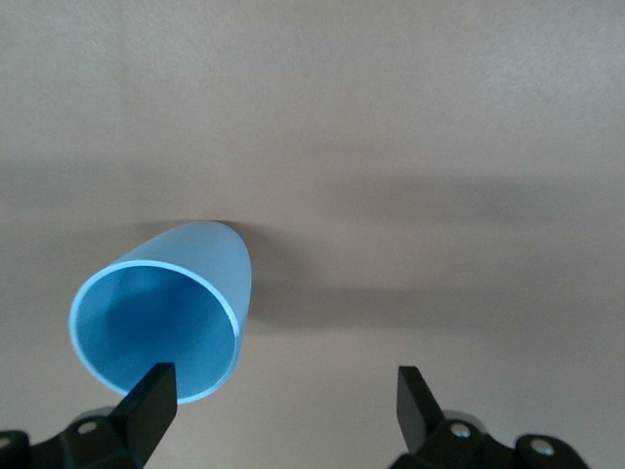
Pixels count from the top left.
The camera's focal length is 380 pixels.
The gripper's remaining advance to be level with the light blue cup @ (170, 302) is 8.8 cm.
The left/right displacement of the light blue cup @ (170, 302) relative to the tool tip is 8.4 cm left.
